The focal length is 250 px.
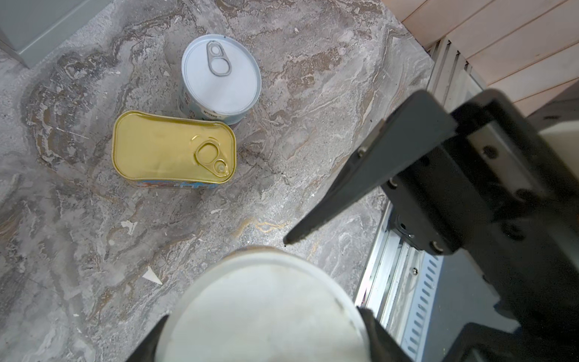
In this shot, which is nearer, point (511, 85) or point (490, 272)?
point (490, 272)

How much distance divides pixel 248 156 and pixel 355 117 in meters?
0.185

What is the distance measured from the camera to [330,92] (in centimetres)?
37.4

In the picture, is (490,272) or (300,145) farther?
(300,145)

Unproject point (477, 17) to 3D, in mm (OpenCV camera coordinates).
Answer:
(349, -287, 515)

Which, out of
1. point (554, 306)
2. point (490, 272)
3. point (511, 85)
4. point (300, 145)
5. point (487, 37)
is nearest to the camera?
point (554, 306)

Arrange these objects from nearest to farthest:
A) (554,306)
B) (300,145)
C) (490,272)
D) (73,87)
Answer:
(554,306) < (490,272) < (73,87) < (300,145)

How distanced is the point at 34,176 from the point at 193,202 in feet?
0.439

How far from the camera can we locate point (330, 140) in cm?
35.8

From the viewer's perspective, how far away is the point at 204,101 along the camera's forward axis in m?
0.215

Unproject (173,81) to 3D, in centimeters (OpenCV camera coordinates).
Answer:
(-12.8, -10.2, 26.4)

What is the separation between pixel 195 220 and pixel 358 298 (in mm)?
226

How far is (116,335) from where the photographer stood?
7.99 inches

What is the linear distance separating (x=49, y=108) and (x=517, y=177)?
328 millimetres

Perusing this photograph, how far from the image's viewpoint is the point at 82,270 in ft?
0.651

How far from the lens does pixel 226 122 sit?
9.34 inches

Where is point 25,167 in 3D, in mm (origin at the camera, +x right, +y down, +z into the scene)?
(-224, -11, 190)

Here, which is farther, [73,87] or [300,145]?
[300,145]

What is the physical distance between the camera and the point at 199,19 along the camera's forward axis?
0.292 m

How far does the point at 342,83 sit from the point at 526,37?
0.389 meters

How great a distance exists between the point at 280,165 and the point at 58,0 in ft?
0.822

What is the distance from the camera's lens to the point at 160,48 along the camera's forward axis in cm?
26.3

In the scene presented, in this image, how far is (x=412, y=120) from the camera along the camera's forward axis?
0.107 meters
